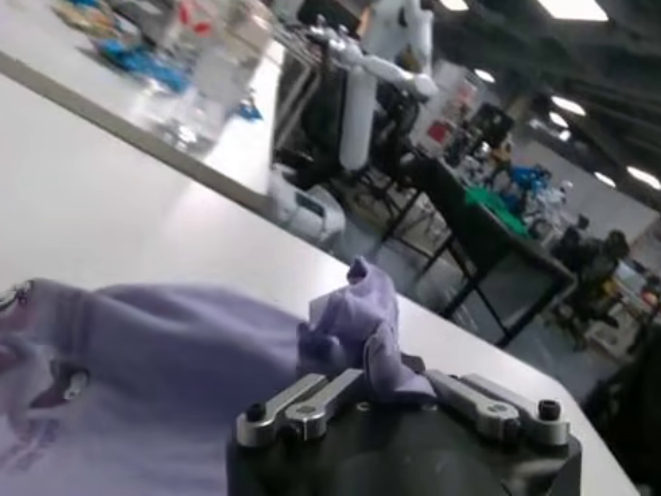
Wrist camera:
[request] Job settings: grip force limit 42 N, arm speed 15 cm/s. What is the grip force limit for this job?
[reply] 42 N
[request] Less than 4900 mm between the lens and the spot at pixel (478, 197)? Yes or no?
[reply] Yes
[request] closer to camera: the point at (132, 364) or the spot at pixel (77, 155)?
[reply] The point at (132, 364)
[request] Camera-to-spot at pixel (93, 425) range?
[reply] 245 mm
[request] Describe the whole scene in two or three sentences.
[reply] A black gripper with metal-coloured linkages holds a bunched-up part of a purple cloth above a white table. More of the purple cloth lies spread on the table to the left. The blurry, tilted background shows a white robot arm, another cluttered table and a large room with bright ceiling lights.
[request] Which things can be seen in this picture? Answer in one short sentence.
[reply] There is a gripper, a purple cloth, white tables, a white robot arm, a green item on a dark surface and ceiling lights.
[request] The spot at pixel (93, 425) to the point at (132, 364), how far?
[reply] 37 mm
